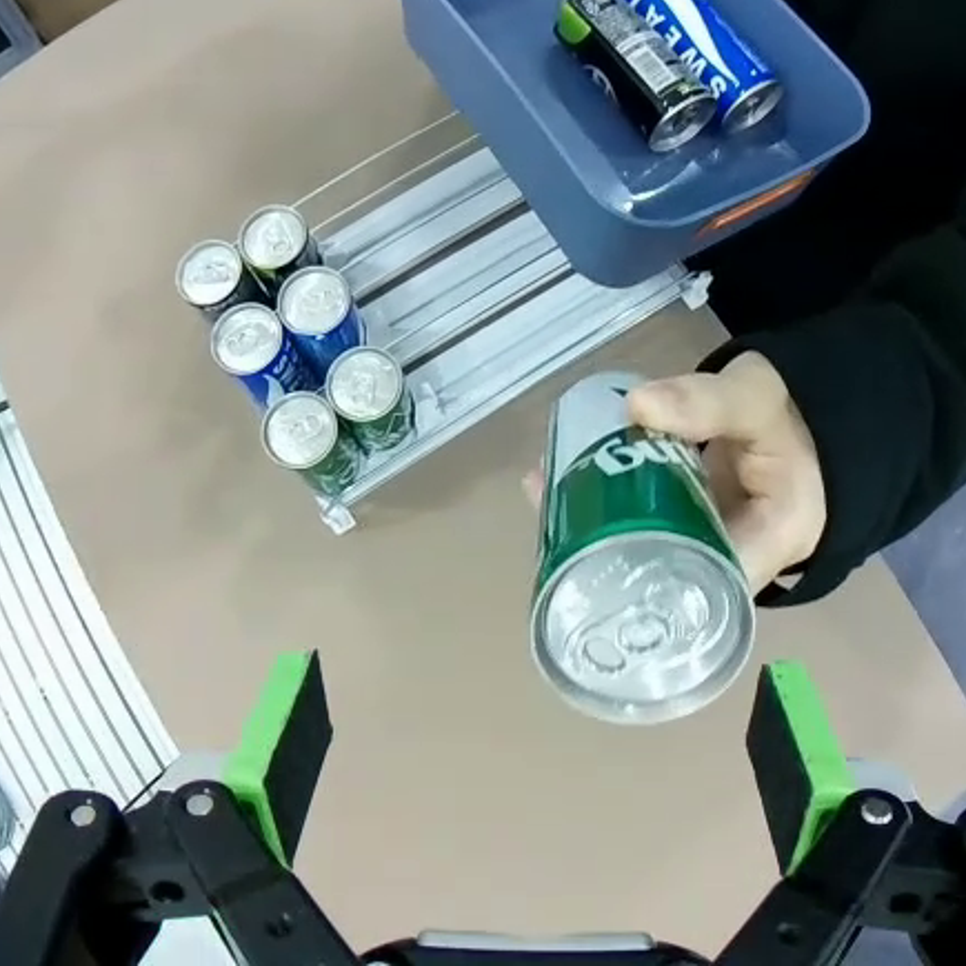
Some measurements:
If y counts upward from the bottom of the image, does min(y of the black can at pixel (618, 45), y of the green can at pixel (300, 434)) equal the y of the black can at pixel (618, 45)? Answer: no
If a spotlight sweeping sideways lit the black can at pixel (618, 45) first and then the green can at pixel (300, 434), which way was it moving, right or left? Answer: left
Which sideways nudge to the black can at pixel (618, 45) is the risky one with the green can at pixel (300, 434) nearby, left or right from the camera's view? Answer: left
